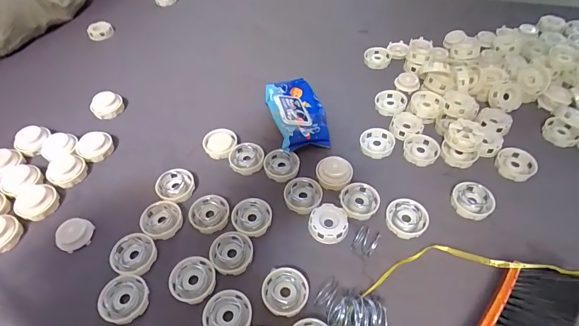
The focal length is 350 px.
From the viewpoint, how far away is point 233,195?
571 mm

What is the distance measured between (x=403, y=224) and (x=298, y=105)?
294mm

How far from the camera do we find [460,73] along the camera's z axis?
0.720 m

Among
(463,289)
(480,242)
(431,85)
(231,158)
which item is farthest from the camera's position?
(431,85)

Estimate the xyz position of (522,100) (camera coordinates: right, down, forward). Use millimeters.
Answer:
(479, -129, 709)

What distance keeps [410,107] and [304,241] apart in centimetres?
35.1

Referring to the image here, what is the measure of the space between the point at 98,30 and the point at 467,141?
865 mm

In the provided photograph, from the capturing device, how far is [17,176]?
58.4 centimetres

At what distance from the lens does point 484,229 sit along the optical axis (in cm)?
53.6

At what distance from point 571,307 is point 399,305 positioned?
195mm

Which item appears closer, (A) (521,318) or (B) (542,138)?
(A) (521,318)

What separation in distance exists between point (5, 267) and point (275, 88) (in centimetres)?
52.2

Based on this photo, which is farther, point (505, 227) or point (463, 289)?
point (505, 227)

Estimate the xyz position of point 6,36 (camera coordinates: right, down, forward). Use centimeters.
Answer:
(-63.5, -28.2, 77.4)

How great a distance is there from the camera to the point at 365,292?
1.544 feet

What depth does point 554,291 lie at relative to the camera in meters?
0.426

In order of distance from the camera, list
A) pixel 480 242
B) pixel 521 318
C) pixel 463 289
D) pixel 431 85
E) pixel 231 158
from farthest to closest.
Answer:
pixel 431 85
pixel 231 158
pixel 480 242
pixel 463 289
pixel 521 318

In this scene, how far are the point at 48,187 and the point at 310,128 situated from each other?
1.468 feet

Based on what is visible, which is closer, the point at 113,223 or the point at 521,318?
the point at 521,318

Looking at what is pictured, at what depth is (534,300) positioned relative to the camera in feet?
1.398

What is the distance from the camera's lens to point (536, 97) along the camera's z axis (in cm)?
71.6

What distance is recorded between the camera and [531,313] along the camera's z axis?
416mm

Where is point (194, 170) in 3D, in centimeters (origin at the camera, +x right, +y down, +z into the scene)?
(-16.6, 1.3, 60.2)
